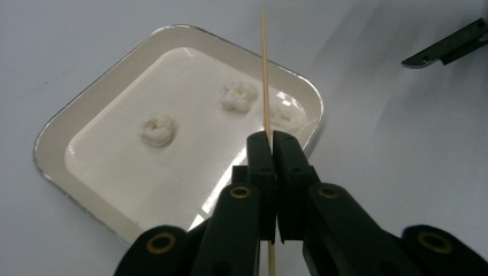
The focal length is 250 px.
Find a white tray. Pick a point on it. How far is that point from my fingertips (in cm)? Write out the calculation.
Where the fingertips would meet: pixel (266, 152), depth ≈ 11.2 cm
White tray: pixel (144, 186), depth ≈ 15.9 cm
Ahead = object depth - fingertip depth = 15.9 - 11.2 = 4.7 cm
Right of the fingertips ≈ -7.4 cm
Down from the fingertips ≈ 2.5 cm
Distance = sqrt(ahead^2 + right^2 + down^2) = sqrt(4.7^2 + (-7.4)^2 + 2.5^2) = 9.1 cm
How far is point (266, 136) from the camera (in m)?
0.100
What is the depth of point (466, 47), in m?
0.140
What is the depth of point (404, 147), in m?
0.175
